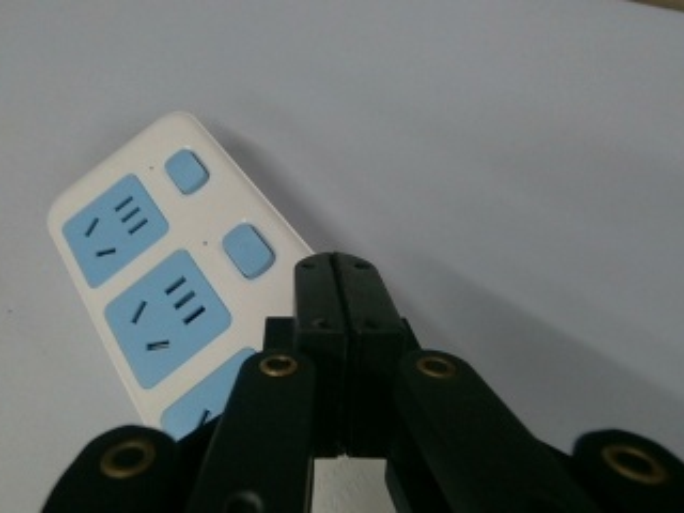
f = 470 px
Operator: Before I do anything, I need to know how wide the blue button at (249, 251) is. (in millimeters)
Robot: Roughly 11 mm.
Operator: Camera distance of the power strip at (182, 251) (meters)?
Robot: It's about 0.153 m away.
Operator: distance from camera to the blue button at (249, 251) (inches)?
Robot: The depth is 5.7 in.
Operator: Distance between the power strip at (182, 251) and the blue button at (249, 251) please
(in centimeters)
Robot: Roughly 2.4 cm.
